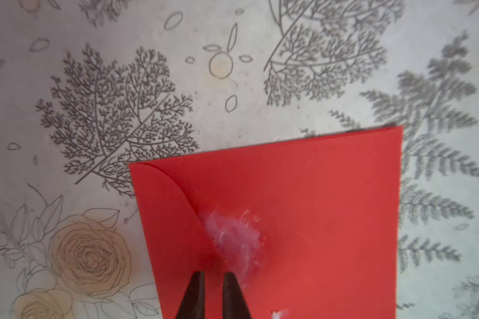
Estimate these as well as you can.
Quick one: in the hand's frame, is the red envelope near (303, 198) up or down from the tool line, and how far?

It's 0.029 m up.

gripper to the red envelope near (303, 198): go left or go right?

Right, as far as I can tell.

